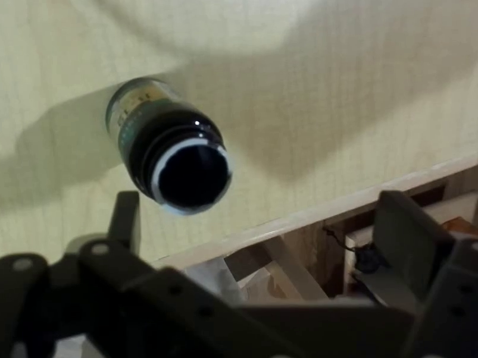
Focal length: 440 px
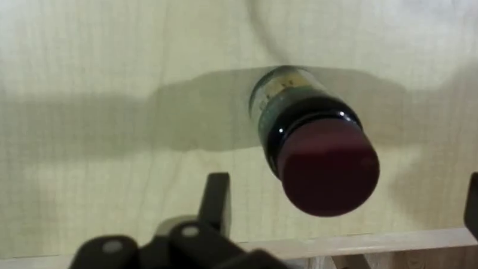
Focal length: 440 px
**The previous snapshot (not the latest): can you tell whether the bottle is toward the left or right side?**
Left

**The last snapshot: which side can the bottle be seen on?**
Right

